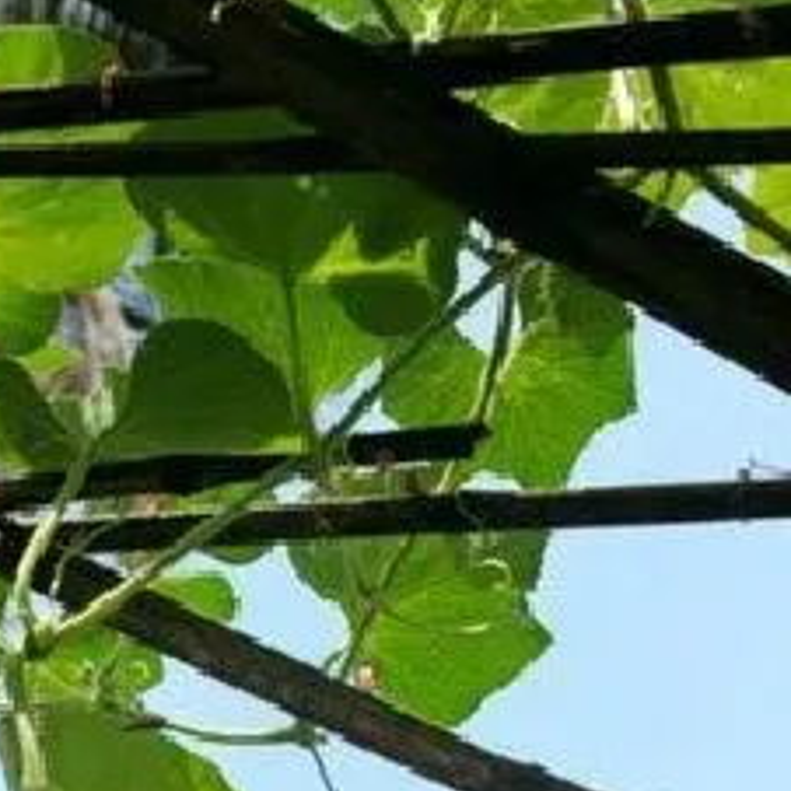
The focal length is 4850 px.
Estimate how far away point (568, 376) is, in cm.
236.5
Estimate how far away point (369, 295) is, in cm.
218.3
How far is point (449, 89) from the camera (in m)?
1.946
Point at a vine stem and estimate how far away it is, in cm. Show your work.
Location: (264, 481)
Opposite edges: (43, 652), (495, 285)
Apparent span = √((495 - 43)² + (652 - 285)²) = 582 px
Actual span ≈ 24.1 cm
Depth = focal length × actual span / apparent span = 4850 × 24.1 / 582 = 200.8 cm
